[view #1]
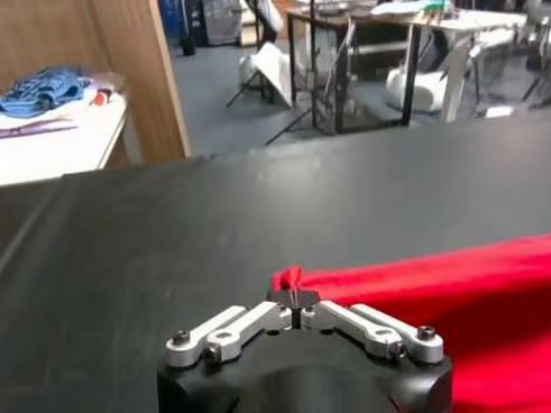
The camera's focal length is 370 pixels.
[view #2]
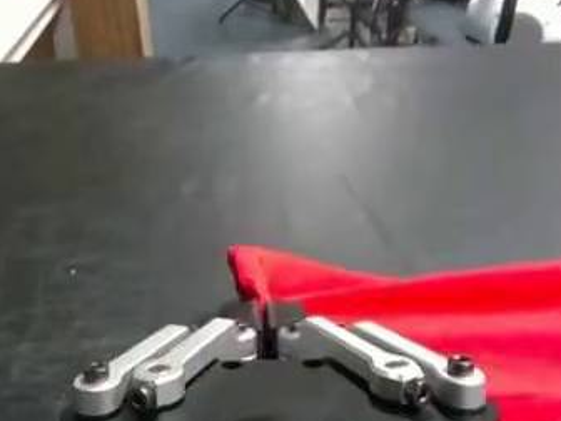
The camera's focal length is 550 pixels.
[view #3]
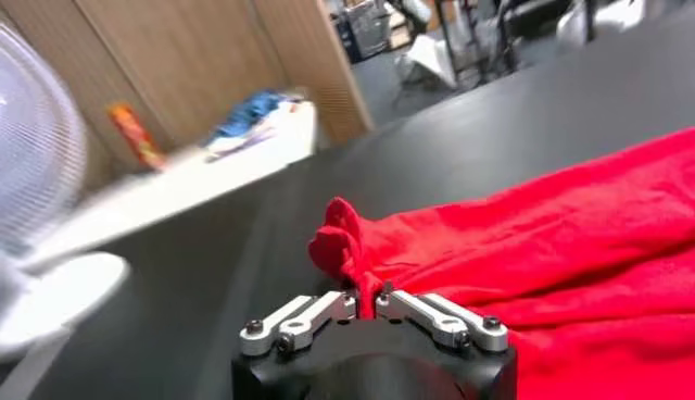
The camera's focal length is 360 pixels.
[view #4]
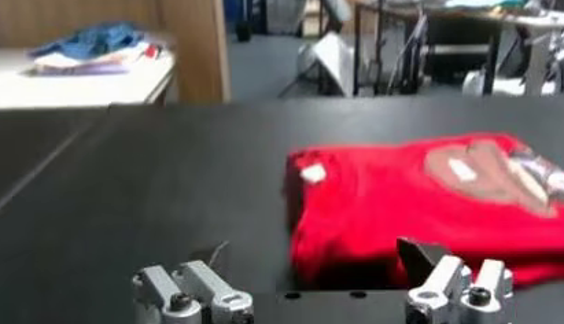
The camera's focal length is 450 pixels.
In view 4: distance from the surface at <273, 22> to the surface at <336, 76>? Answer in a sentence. It's about 3300 mm.
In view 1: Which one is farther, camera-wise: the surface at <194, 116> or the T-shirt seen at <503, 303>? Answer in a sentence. My answer is the surface at <194, 116>.
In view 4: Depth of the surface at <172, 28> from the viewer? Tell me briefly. 1370 mm from the camera.
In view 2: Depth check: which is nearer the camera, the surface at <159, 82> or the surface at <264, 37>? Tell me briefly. The surface at <159, 82>, I think.
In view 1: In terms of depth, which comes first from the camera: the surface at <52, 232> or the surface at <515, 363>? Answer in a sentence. The closer one is the surface at <515, 363>.
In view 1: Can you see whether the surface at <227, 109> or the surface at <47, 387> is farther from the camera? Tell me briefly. Farther: the surface at <227, 109>
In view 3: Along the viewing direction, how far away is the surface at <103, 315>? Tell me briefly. Looks like 437 mm.
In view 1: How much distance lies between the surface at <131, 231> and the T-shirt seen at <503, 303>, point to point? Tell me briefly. Estimated: 376 mm.
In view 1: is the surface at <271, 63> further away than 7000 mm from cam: no
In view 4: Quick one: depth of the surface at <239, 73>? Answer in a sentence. I'd estimate 4218 mm.
